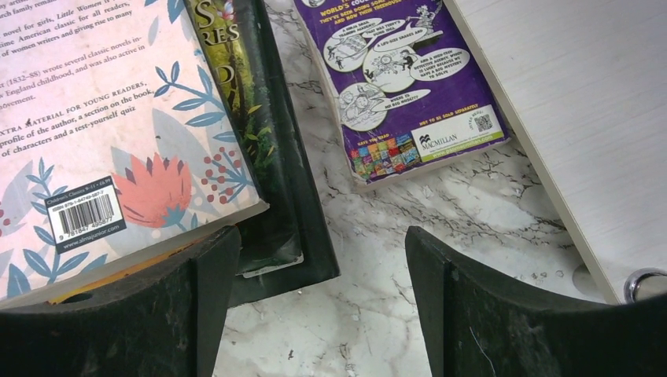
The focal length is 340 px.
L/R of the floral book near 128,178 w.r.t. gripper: left
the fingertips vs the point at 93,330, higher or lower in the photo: higher
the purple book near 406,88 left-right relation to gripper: right
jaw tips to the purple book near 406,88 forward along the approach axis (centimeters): 16
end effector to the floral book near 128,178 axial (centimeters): 1
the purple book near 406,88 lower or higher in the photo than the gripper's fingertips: higher
